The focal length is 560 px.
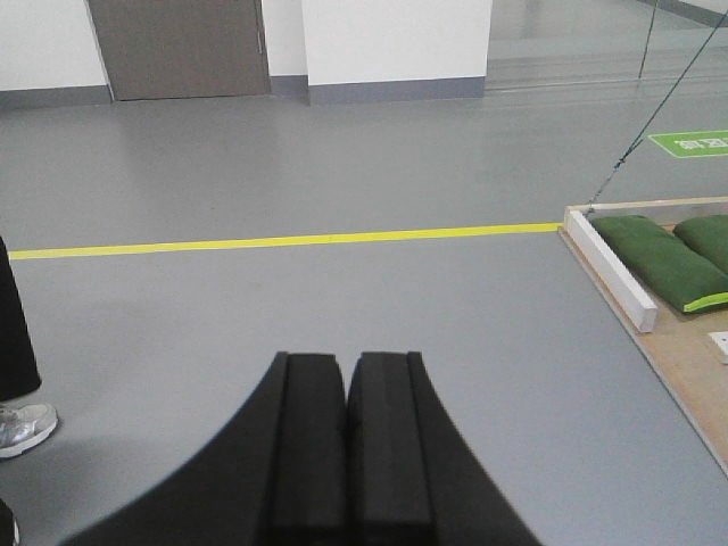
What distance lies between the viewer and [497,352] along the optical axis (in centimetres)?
138.4

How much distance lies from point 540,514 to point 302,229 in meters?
1.190

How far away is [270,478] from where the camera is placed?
0.092 metres

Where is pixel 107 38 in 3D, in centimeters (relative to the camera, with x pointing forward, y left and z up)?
(312.3, 133.4, 115.6)

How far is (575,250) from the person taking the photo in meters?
1.738

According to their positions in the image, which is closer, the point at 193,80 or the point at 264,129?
the point at 264,129

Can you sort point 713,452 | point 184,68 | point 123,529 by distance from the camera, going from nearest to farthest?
1. point 123,529
2. point 713,452
3. point 184,68

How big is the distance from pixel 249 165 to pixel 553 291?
1397 mm

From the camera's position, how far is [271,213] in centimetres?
206.0

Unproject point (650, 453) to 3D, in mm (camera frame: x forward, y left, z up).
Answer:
(1120, -591, -405)

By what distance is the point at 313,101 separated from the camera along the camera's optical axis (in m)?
3.053

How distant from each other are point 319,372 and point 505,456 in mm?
1121

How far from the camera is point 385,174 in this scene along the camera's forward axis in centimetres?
228.5

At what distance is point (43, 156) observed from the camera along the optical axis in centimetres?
265.2

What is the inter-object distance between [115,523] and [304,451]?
33mm

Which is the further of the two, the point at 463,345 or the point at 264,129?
the point at 264,129

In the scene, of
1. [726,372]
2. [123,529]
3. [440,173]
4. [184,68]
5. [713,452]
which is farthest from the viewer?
[184,68]

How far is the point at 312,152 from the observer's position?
8.242 feet

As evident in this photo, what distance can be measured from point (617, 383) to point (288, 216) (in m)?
1.190

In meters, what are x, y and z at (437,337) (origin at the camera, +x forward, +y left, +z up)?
(1.441, -0.222, -0.228)

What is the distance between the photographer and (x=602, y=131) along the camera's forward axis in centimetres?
252.8

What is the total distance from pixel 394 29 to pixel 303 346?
6.655ft
